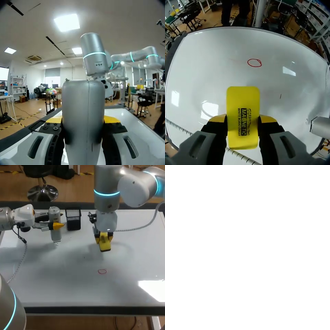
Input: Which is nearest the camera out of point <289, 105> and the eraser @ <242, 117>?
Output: The eraser @ <242, 117>.
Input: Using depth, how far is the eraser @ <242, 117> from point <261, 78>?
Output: 4.7 inches.
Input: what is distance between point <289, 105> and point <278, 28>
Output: 42.5 inches.
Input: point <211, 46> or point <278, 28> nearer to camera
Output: Point <211, 46>.
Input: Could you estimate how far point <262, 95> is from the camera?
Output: 7.0 inches.
